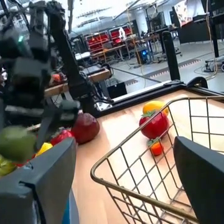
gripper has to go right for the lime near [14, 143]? no
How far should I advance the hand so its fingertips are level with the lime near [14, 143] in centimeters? That'd be 14.9 cm.
